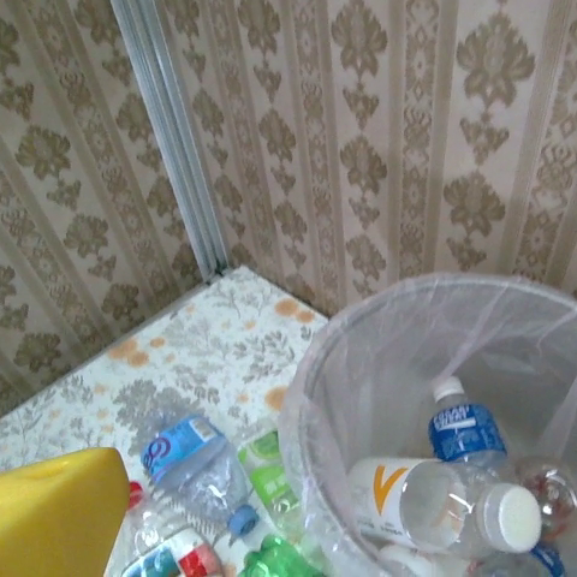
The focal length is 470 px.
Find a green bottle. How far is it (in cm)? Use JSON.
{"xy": [277, 559], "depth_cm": 45.9}
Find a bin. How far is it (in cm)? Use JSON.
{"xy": [565, 381], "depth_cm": 39.9}
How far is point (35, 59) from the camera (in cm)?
56.5
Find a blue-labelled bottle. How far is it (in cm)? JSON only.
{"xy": [464, 433], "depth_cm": 40.6}
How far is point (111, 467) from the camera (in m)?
0.089
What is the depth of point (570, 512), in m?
0.401
